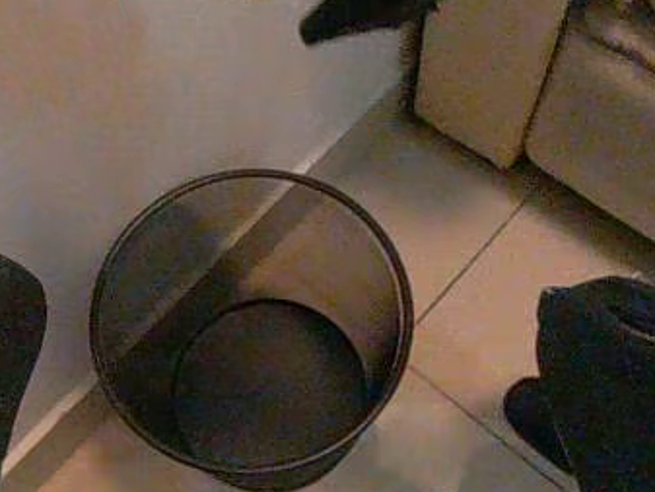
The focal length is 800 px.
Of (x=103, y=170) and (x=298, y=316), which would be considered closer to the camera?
(x=103, y=170)

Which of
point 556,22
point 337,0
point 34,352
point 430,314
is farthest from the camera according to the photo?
point 430,314

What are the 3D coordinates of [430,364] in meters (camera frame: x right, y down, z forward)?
(0.107, 0.128, 0.879)

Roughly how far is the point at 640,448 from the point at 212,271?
72.5 centimetres

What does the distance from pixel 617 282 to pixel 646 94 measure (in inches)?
28.71

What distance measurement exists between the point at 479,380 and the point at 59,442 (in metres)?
0.439

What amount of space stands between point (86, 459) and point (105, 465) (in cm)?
2.2

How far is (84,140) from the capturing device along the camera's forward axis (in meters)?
0.524

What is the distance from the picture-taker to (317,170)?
88.5cm

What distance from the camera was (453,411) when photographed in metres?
0.847

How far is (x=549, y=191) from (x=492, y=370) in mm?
218

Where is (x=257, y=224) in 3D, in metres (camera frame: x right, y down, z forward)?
(-0.071, -0.020, 0.789)

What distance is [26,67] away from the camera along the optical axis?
1.437 feet

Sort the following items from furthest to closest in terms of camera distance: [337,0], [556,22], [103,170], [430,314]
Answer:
[430,314] → [556,22] → [103,170] → [337,0]

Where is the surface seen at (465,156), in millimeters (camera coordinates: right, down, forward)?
(157, -103, 960)

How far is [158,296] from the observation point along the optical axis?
29.21 inches

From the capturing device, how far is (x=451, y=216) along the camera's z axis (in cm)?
93.2

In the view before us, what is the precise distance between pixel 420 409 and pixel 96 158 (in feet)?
1.495

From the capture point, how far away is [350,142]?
90.4cm

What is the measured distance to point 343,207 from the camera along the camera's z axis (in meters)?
0.741

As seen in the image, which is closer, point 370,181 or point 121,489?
point 121,489

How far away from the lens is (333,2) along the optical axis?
285 mm

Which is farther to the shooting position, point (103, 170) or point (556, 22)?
point (556, 22)
